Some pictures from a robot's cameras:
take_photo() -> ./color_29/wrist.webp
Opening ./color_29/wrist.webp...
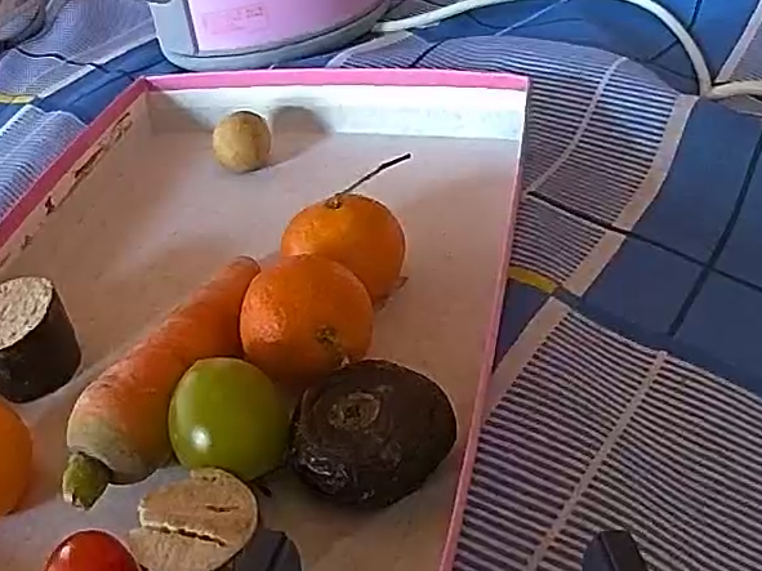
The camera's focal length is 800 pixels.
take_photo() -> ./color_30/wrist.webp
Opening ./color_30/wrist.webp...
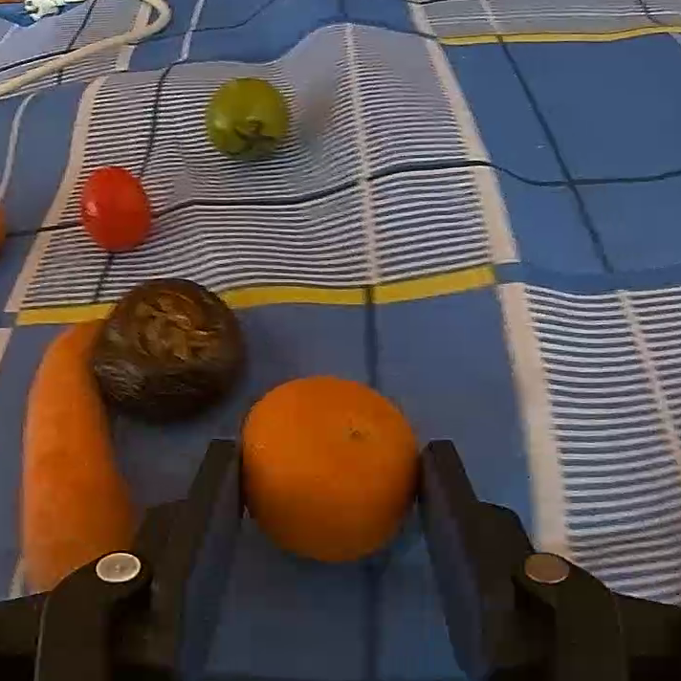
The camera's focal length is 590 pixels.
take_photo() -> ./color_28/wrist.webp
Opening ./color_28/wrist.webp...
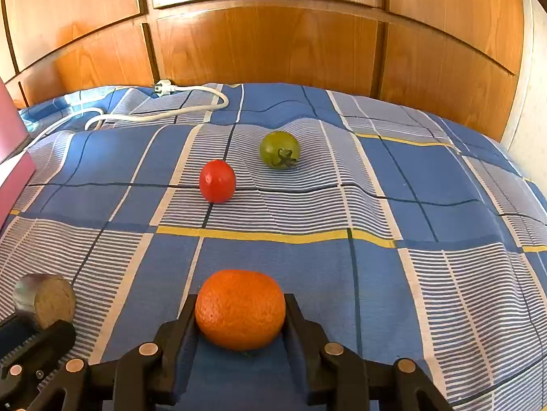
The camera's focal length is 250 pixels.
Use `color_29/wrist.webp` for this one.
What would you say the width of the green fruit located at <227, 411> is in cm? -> 3.2 cm
